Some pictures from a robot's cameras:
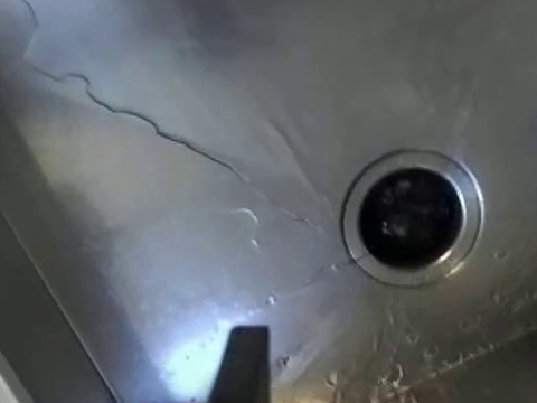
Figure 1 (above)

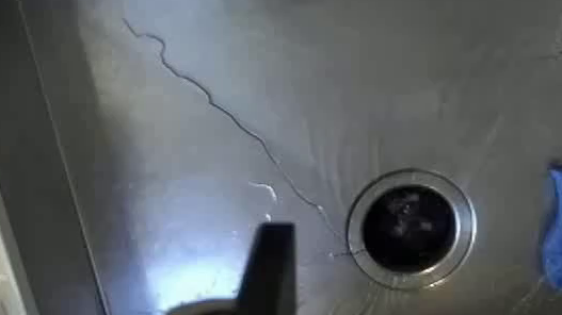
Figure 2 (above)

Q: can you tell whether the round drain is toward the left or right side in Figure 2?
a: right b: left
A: a
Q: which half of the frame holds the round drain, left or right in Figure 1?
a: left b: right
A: b
